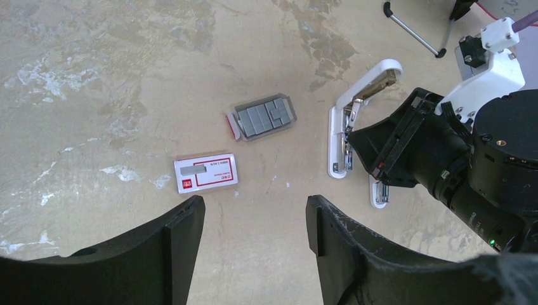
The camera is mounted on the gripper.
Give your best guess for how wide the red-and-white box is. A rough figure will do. 4cm
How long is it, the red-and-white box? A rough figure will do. 7cm
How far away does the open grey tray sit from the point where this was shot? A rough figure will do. 35cm
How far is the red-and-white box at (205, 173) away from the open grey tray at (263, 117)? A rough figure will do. 10cm
